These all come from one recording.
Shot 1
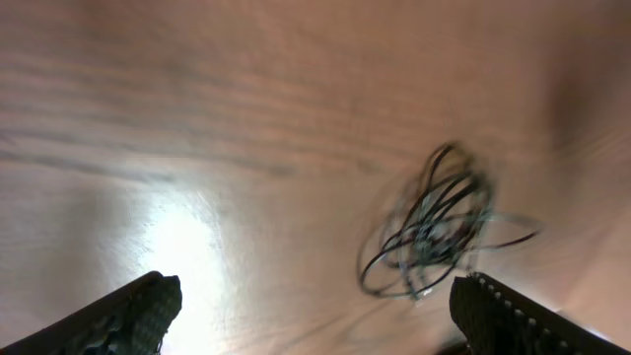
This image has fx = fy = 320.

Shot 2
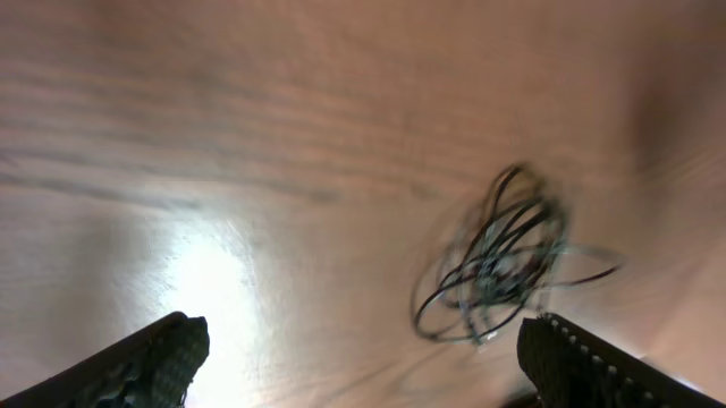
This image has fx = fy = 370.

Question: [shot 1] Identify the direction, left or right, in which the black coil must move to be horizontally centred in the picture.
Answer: left

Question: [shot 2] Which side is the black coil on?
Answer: right

